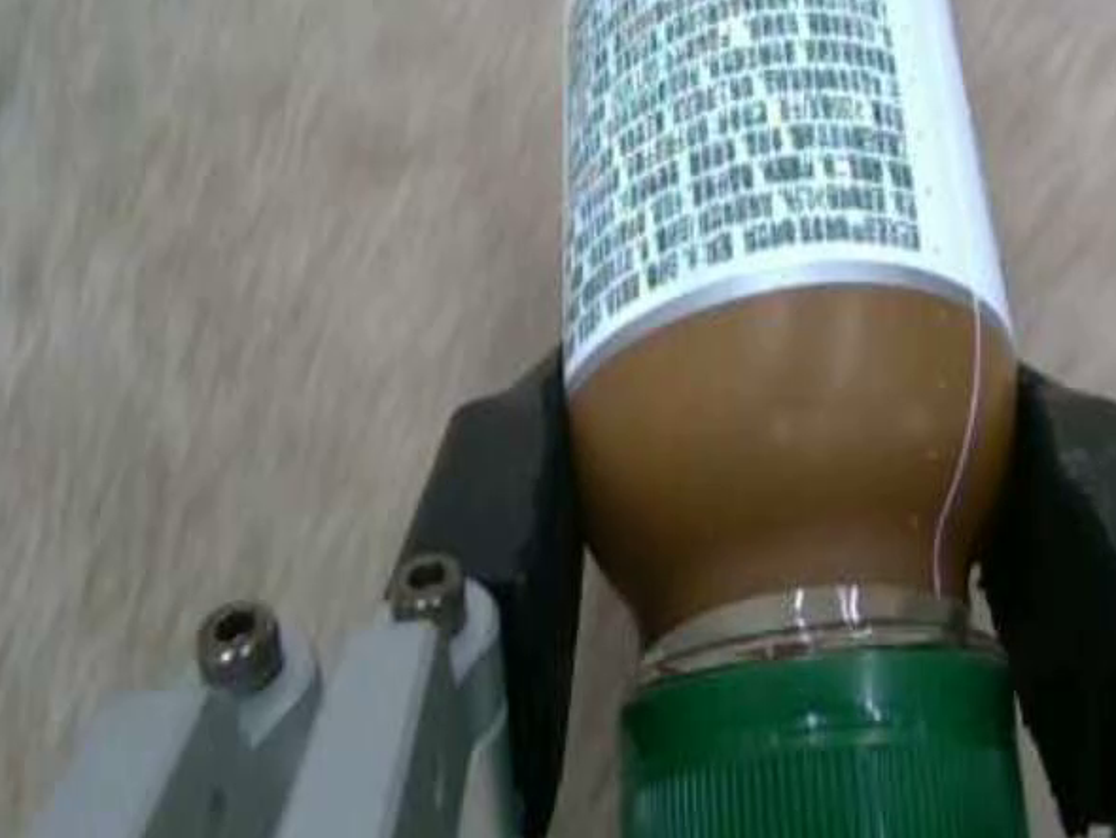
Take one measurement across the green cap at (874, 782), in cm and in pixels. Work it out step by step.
Actual size ≈ 4.1 cm
Edge pixels: (622, 803), (1018, 771)
Size in the image = √((1018 - 622)² + (803 - 771)²) = 397 px
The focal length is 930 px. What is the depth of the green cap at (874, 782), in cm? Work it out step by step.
Depth = focal length · actual size / size in the image = 930 · 4.1 / 397 = 9.6 cm
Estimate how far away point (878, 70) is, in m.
0.109
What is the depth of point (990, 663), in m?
0.097
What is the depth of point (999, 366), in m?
0.108
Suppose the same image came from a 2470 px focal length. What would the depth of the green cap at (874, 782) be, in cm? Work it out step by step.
Depth = focal length · actual size / size in the image = 2470 · 4.1 / 397 = 25.5 cm
